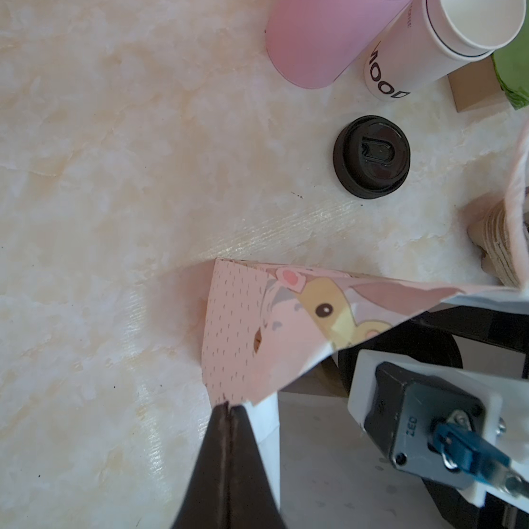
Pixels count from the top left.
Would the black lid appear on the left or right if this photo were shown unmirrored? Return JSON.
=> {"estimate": "right"}
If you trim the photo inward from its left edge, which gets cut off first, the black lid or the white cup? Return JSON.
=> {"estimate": "the black lid"}
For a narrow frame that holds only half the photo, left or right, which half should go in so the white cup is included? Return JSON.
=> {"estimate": "right"}
